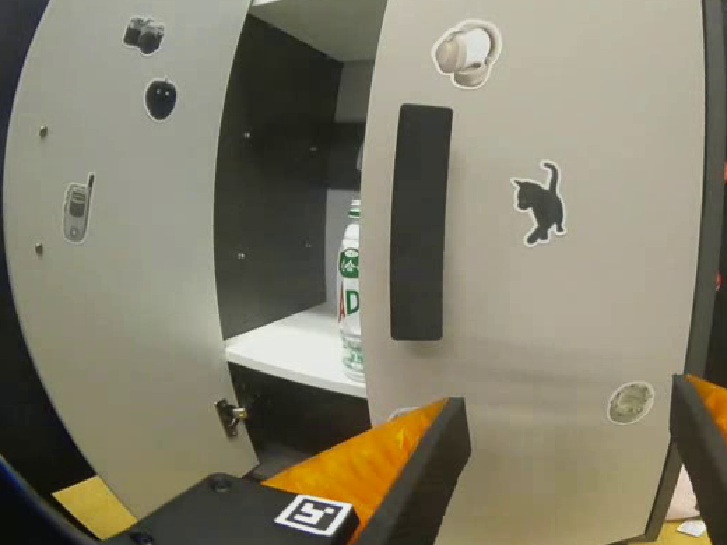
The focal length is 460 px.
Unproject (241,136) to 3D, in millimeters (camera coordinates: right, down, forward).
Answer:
(-172, -184, 549)

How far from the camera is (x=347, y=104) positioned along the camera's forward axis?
737mm

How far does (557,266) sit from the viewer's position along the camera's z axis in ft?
1.08

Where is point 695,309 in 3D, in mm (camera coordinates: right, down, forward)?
(269, 46, 297)

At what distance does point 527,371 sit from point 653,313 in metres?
0.12

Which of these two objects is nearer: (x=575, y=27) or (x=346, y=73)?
(x=575, y=27)

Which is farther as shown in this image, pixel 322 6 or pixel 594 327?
pixel 322 6

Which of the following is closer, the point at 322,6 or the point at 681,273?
the point at 681,273

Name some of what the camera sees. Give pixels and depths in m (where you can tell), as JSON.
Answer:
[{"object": "bottle", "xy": [348, 289], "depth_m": 0.455}, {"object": "black handle", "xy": [420, 220]}]

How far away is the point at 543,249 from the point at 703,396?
23.6cm

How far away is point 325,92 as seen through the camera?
0.71 m

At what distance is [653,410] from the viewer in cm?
32.4

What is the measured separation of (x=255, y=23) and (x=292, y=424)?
0.67m

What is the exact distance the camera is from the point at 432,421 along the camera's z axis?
143 millimetres

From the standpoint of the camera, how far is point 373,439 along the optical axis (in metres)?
0.13

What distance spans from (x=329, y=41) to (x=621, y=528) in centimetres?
83.9

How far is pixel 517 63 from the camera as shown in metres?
0.31

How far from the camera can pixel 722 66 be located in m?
0.25
